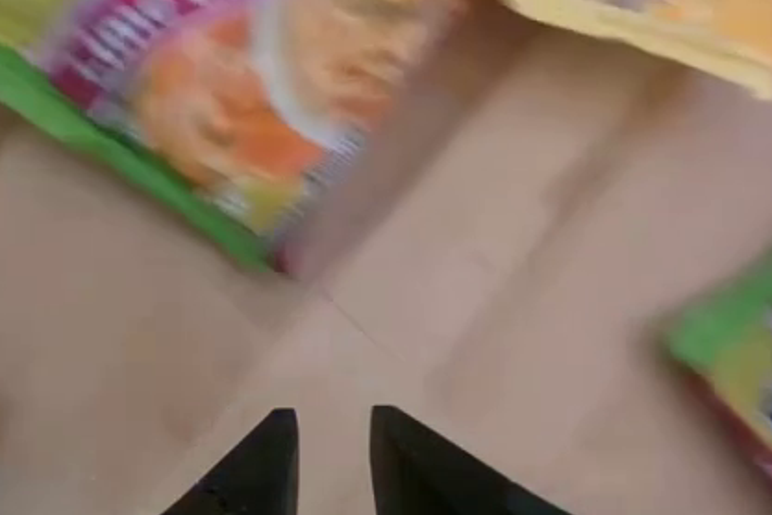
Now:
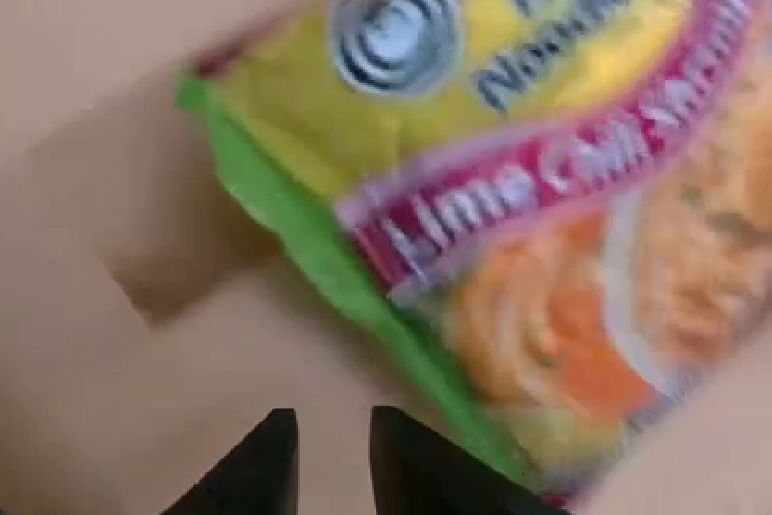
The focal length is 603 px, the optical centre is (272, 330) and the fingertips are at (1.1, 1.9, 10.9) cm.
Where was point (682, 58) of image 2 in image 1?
out of view
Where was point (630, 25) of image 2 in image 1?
out of view
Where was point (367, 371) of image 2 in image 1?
[138, 204]
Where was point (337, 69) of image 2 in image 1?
out of view
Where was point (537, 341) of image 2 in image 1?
[212, 127]
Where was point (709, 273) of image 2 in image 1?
[359, 49]
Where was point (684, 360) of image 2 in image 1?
[347, 121]
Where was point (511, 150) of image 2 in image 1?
out of view
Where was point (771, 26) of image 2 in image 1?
out of view
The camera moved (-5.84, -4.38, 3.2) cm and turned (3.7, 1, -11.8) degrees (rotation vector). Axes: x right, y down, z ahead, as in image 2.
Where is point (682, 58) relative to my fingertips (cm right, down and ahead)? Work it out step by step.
In image 1: out of view, so can't triangulate
Estimated depth ~ 12.1 cm
Right of the camera = (x - centre x) * depth / focal length = (682 - 272) * 12.1 / 603 = 8.2 cm
Down from the camera = (y - centre y) * depth / focal length = (58 - 330) * 12.1 / 603 = -5.5 cm
Offset = (right, down, depth) - fingertips = (8.2, -5.5, 12.1) - (1.1, 1.9, 10.9) = (7.1, -7.4, 1.2) cm
Between the fingers? no
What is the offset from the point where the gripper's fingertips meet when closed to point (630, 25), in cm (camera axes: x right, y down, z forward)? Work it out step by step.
In image 1: out of view, so can't triangulate
Estimated depth ~ 11.8 cm
Right of the camera ~ 7.1 cm
Down from the camera ~ -6.1 cm
Offset = (right, down, depth) - fingertips = (7.1, -6.1, 11.8) - (1.1, 1.9, 10.9) = (6.0, -8.0, 0.9) cm
Between the fingers? no
